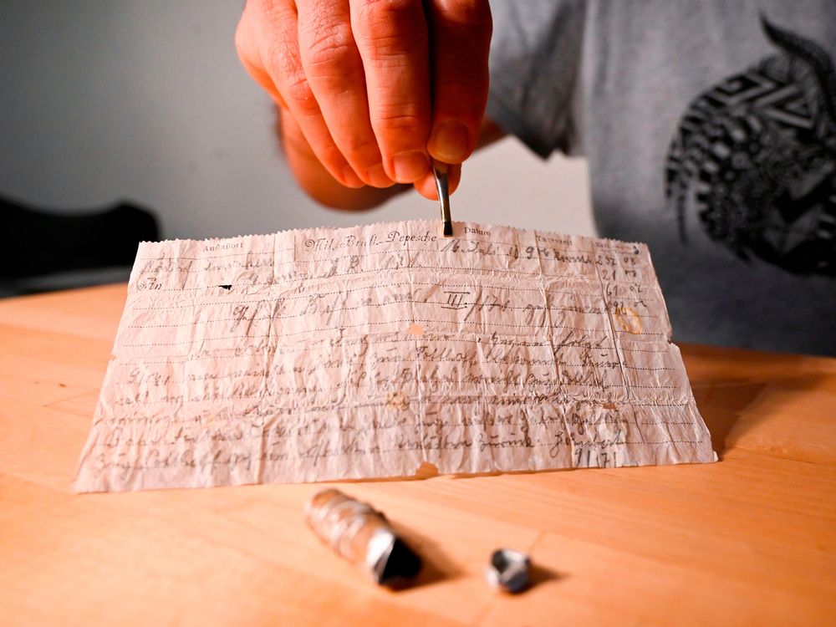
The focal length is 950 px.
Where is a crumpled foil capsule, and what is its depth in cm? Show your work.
Position in the image: (362, 537)
Opposite edges: (311, 498), (413, 577)
Apparent size = √((413 - 311)² + (577 - 498)²) = 129 px
True size ≈ 3.0 cm
Depth = focal length × true size / apparent size = 950 × 3.0 / 129 = 22.1 cm
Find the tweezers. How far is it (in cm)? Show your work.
Position in the image: (443, 196)
Opposite edges: (439, 161), (449, 237)
Apparent size = √((449 - 439)² + (237 - 161)²) = 77 px
True size ≈ 2.4 cm
Depth = focal length × true size / apparent size = 950 × 2.4 / 77 = 29.6 cm
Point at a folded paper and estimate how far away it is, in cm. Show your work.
Position in the image: (386, 357)
Opposite edges: (105, 377), (677, 352)
Apparent size = √((677 - 105)² + (377 - 352)²) = 573 px
True size ≈ 16.6 cm
Depth = focal length × true size / apparent size = 950 × 16.6 / 573 = 27.5 cm
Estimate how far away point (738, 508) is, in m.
0.242
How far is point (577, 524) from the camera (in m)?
0.234
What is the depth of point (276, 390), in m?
0.268
